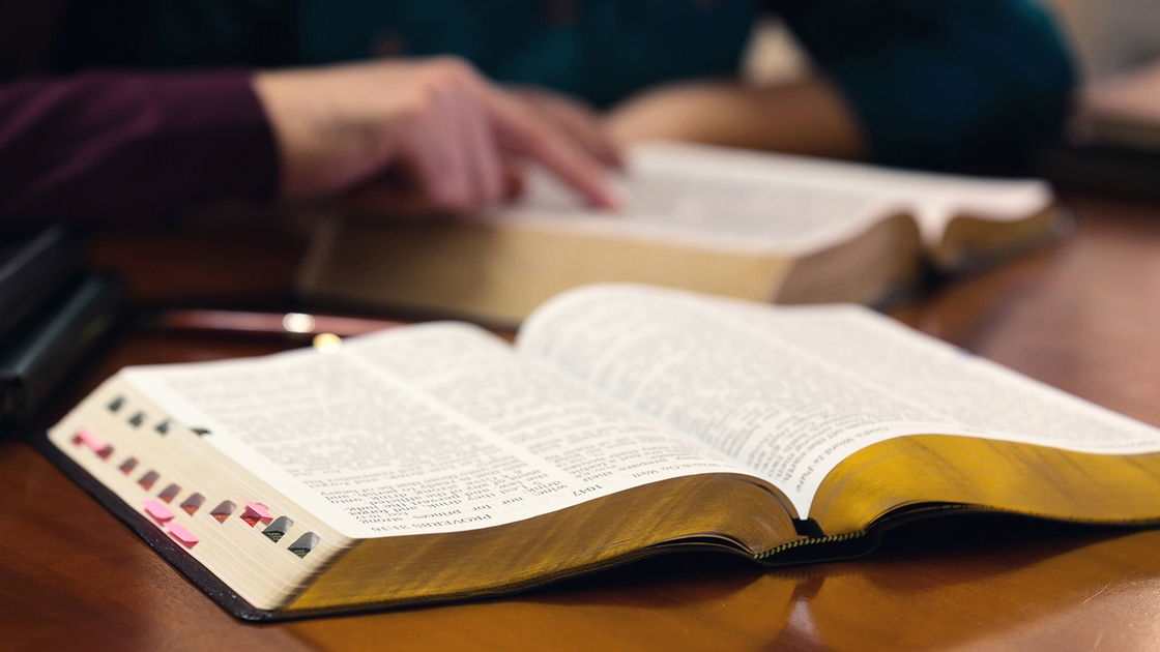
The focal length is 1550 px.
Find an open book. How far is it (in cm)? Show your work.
Location: (687, 236)
Edge pixels: (305, 265), (1059, 212)
Size in the image = √((1059 - 305)² + (265 - 212)²) = 756 px
Physical size ≈ 28.1 cm
Depth = focal length · physical size / size in the image = 1550 · 28.1 / 756 = 57.6 cm
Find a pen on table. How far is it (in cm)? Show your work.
Location: (264, 323)
Edge pixels: (144, 320), (402, 325)
Size in the image = √((402 - 144)² + (325 - 320)²) = 258 px
Physical size ≈ 8.5 cm
Depth = focal length · physical size / size in the image = 1550 · 8.5 / 258 = 51.1 cm
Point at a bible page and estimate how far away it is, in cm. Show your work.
Location: (422, 430)
Edge pixels: (128, 379), (736, 467)
Size in the image = √((736 - 128)² + (467 - 379)²) = 614 px
Physical size ≈ 16.4 cm
Depth = focal length · physical size / size in the image = 1550 · 16.4 / 614 = 41.4 cm
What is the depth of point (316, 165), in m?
0.576
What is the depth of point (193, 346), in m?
0.511
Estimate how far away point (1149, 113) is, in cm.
80.3
